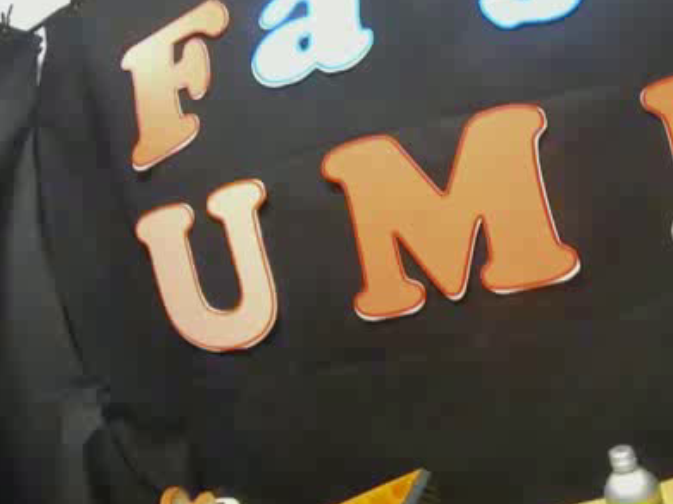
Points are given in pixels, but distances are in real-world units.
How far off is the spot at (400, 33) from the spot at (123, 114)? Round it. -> That's roughly 23 inches.
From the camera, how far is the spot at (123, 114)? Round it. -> Maybe 42 inches.
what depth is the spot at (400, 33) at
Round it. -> It's 34 inches away.
